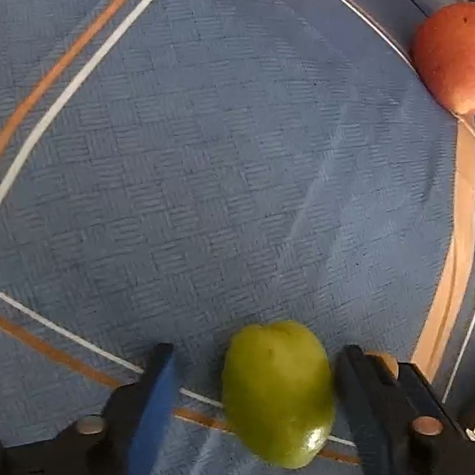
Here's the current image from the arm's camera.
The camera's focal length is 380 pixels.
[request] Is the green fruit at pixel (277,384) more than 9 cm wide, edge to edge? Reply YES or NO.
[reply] NO
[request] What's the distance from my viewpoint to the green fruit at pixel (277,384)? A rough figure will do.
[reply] About 11 cm
